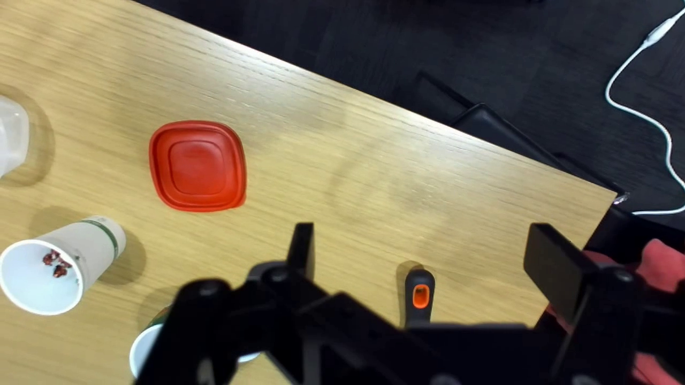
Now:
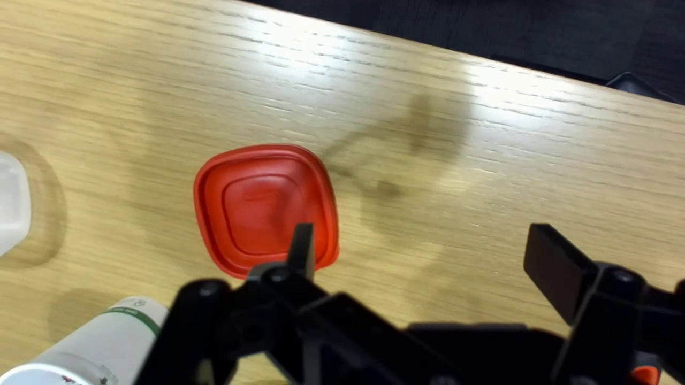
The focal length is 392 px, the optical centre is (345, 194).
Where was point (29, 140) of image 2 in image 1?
[33, 96]
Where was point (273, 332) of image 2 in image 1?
on the gripper
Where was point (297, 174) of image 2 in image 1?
[222, 143]
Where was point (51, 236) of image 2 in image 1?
[40, 165]
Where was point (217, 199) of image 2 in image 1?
[164, 152]
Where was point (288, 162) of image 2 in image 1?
[217, 135]
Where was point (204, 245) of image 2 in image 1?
[153, 184]
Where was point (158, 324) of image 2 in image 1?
[114, 235]
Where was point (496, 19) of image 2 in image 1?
[426, 41]
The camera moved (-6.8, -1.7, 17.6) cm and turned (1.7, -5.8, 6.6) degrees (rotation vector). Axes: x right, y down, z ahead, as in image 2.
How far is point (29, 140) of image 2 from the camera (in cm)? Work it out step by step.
Same point in image 1: (33, 96)
Lens distortion: small
Without the rotation = (33, 96) rotated by (-1.7, 5.8, -6.6) degrees = (87, 146)
Parallax in x = 87 − 29 = 58 px
Pixels from centre = 87 − 345 = -258 px
Depth = (focal length × move right − pixels from centre × move ahead) ÷ parallax = (392 × (-6.8) − (-258) × 17.6) ÷ 58 = (-2665.6 − (-4540.8)) ÷ 58 = 1875.2 ÷ 58 = 32.3 cm
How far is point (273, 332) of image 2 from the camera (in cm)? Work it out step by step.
Same point in image 1: it moves with the camera, so can't triangulate
Depth by eye ≈ 11.6 cm
